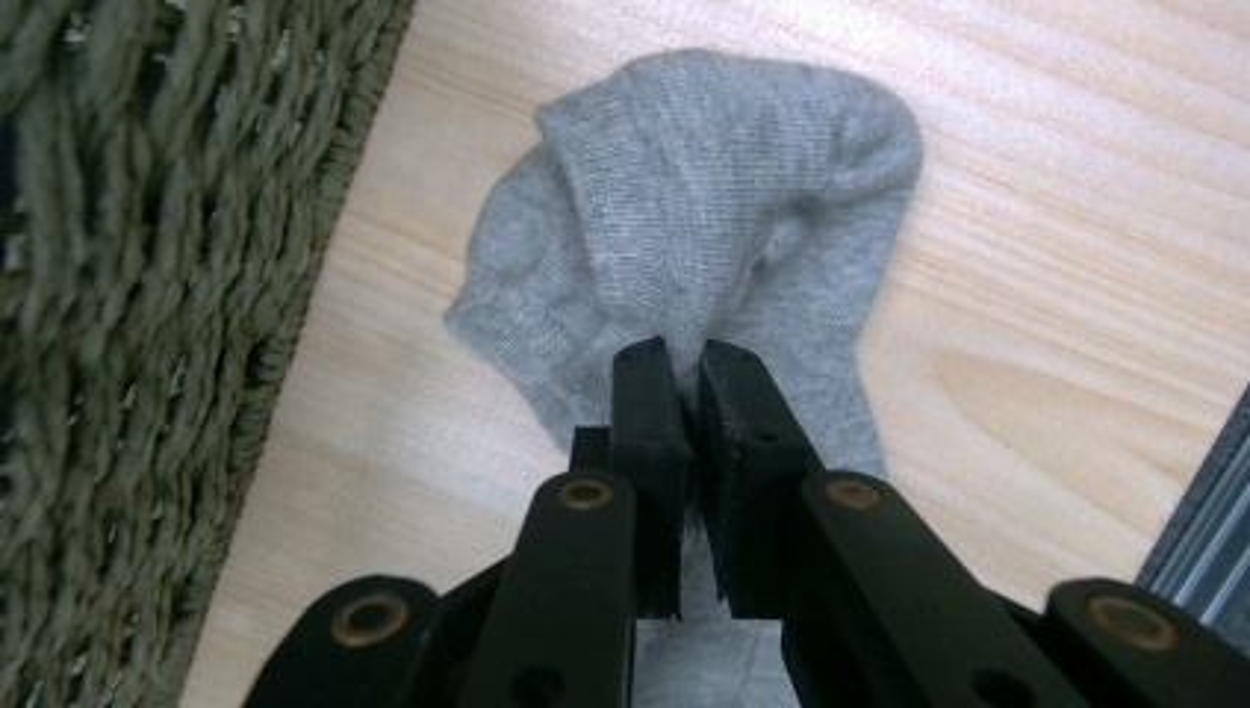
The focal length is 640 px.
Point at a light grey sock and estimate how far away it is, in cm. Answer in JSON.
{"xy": [691, 216], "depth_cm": 9.5}
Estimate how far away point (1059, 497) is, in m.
0.131
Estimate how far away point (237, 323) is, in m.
0.112
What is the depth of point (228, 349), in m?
0.113
